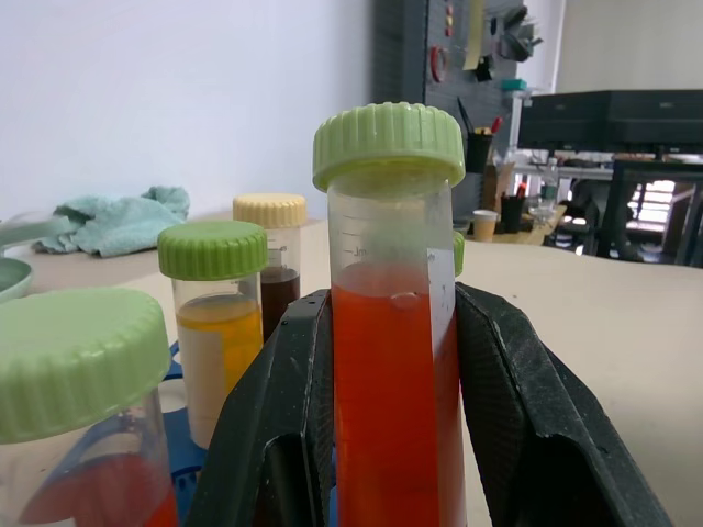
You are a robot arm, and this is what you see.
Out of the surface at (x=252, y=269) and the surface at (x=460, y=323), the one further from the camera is the surface at (x=252, y=269).
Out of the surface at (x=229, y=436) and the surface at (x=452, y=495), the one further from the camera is the surface at (x=452, y=495).
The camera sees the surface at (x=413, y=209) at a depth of 8.3 centimeters.
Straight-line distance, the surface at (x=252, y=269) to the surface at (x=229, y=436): 8.1 centimeters.
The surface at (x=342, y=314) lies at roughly 8.9 centimeters from the camera.
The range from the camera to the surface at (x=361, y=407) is 8.7 centimeters.
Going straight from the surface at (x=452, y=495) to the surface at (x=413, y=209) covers 5.8 centimeters.
